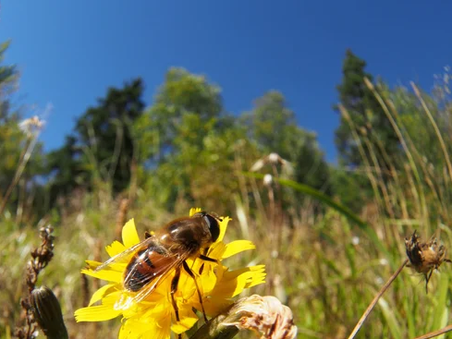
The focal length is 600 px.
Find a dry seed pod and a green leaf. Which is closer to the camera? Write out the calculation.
Dry seed pod: pixel (426, 256), depth ≈ 13.5 cm
Green leaf: pixel (334, 206), depth ≈ 21.9 cm
Comparison: 13.5 < 21.9
Closer to the camera: dry seed pod
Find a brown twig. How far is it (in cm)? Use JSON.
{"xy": [30, 321], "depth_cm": 15.3}
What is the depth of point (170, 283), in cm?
15.5
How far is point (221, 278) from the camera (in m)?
0.148
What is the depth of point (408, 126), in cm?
26.0
